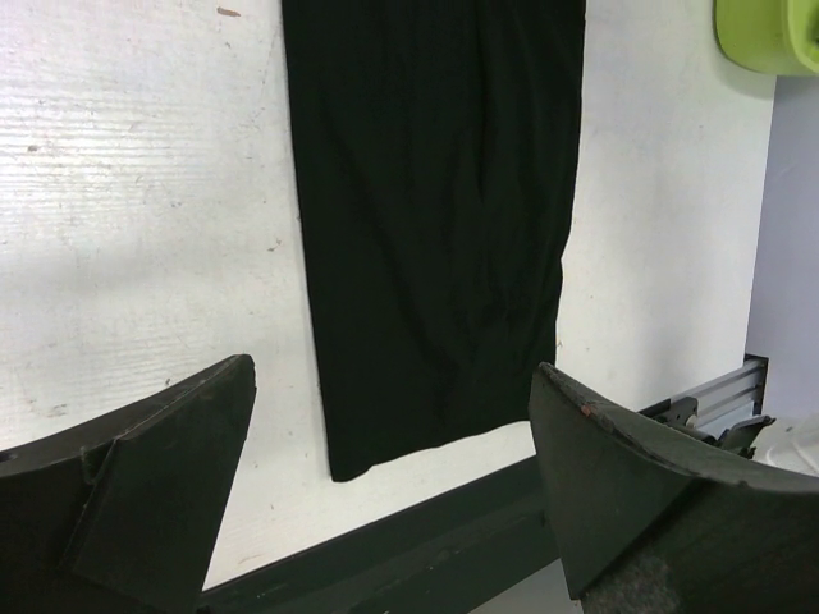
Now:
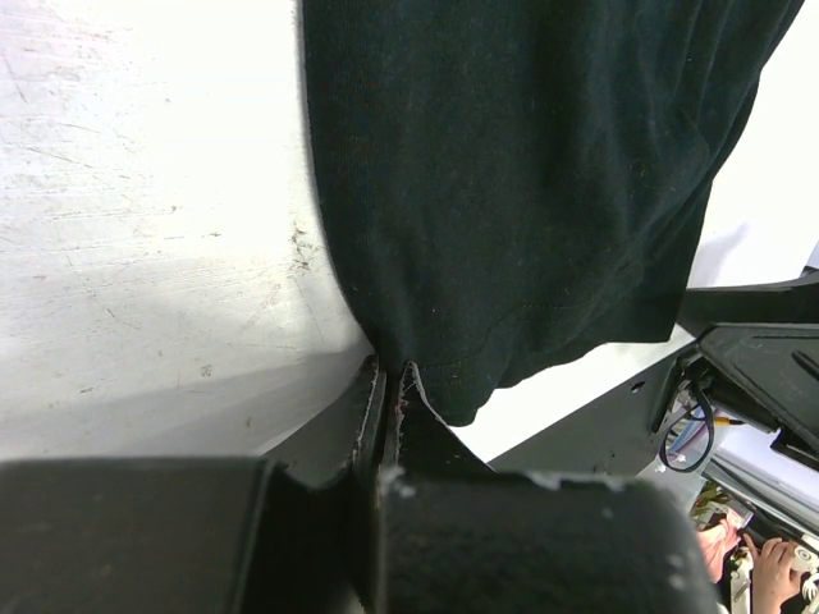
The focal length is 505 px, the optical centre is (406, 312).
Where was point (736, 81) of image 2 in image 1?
[532, 282]
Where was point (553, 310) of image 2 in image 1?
[445, 404]
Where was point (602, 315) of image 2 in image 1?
[489, 406]
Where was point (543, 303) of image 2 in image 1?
[438, 402]
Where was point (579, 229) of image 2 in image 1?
[444, 366]
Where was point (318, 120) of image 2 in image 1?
[319, 348]
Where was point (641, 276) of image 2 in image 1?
[513, 383]
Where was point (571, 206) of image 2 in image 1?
[437, 357]
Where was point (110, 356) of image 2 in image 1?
[260, 427]
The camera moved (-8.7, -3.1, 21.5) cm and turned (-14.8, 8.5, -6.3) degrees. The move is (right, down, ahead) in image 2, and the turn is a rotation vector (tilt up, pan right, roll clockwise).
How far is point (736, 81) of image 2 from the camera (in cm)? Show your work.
Same point in image 1: (532, 282)
Lens distortion: small
With the camera's turn undone = (532, 282) rotated by (14.8, -8.5, 6.3) degrees = (468, 159)
Parallax in x = 468 − 736 = -268 px
Pixels from centre = 468 − 406 = 62 px
Depth = (focal length × move right − pixels from centre × move ahead) ÷ parallax = (505 × (-8.7) − 62 × 21.5) ÷ (-268) = (-4393.5 − 1333) ÷ (-268) = -5726.5 ÷ (-268) = 21.4 cm
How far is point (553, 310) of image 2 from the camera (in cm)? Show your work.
Same point in image 1: (445, 404)
Lens distortion: small
With the camera's turn undone = (445, 404) rotated by (14.8, -8.5, 6.3) degrees = (367, 272)
Parallax in x = 367 − 553 = -186 px
Pixels from centre = 367 − 406 = -39 px
Depth = (focal length × move right − pixels from centre × move ahead) ÷ parallax = (505 × (-8.7) − (-39) × 21.5) ÷ (-186) = (-4393.5 − (-838.5)) ÷ (-186) = -3555 ÷ (-186) = 19.1 cm
